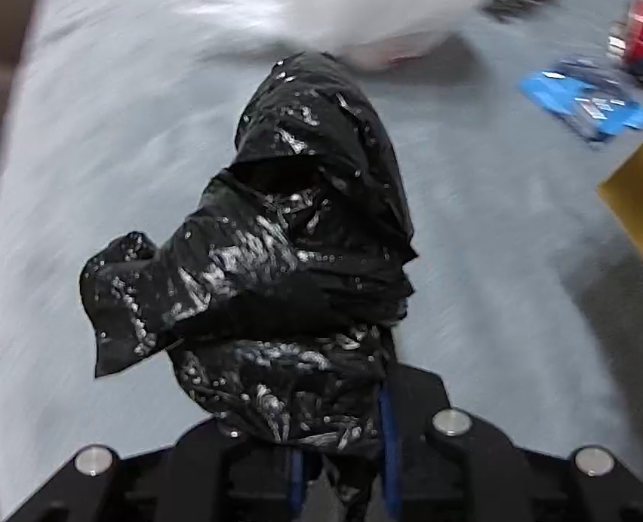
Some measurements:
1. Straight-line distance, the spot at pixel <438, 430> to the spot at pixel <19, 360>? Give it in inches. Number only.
8.1
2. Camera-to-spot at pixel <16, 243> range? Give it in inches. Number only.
8.8
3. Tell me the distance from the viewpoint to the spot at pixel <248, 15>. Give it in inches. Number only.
9.8
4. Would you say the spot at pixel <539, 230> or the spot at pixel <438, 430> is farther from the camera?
spot at pixel <539, 230>
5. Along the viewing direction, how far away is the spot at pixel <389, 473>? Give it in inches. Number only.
2.8
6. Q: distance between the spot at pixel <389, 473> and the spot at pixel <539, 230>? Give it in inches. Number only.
7.2
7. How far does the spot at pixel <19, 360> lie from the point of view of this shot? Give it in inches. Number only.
7.5
